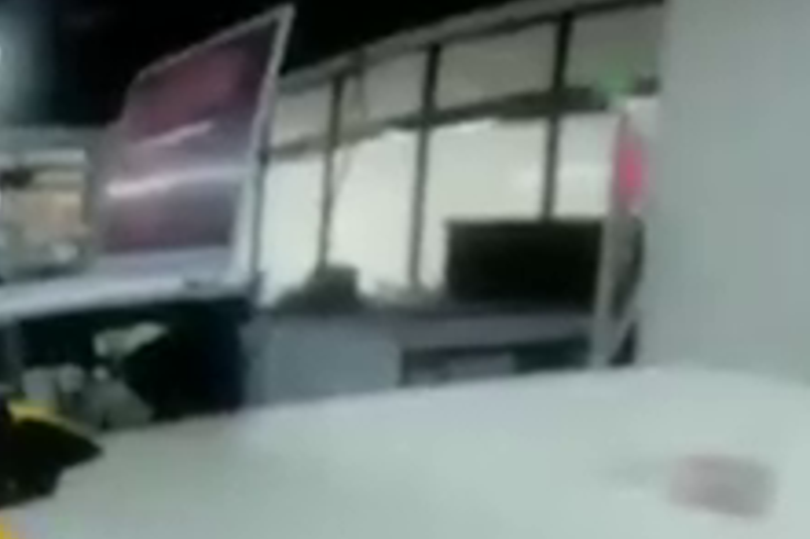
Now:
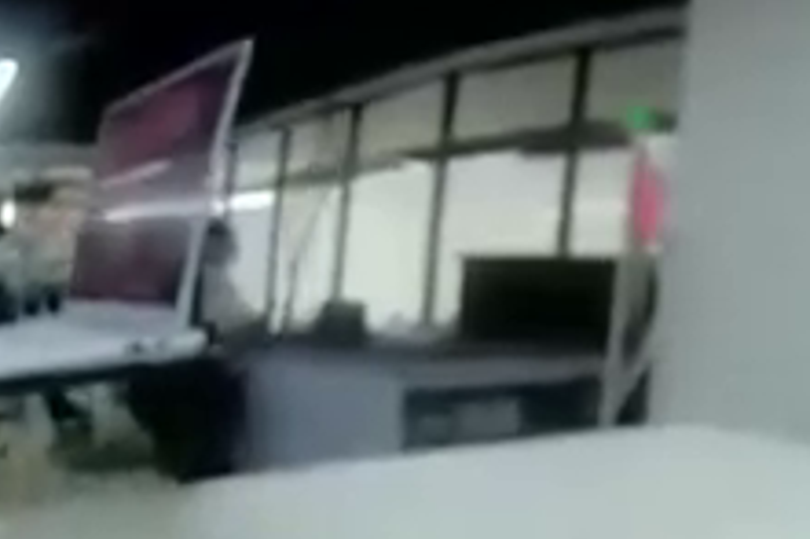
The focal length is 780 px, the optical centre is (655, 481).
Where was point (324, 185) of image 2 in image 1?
[309, 155]
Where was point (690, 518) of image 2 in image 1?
[694, 432]
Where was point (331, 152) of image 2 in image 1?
[316, 123]
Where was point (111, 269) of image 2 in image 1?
[148, 224]
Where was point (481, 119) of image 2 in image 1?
[463, 87]
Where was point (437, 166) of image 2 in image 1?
[420, 135]
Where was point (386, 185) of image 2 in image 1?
[370, 154]
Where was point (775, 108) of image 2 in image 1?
[754, 70]
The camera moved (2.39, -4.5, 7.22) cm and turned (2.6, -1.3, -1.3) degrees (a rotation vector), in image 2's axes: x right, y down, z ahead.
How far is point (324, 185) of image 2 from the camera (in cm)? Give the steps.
In image 1: (309, 155)
Lens distortion: too large to triangulate
Depth by eye ≈ 456.7 cm
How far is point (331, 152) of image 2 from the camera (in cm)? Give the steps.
In image 1: (316, 123)
Lens distortion: too large to triangulate
Depth by eye ≈ 451.4 cm
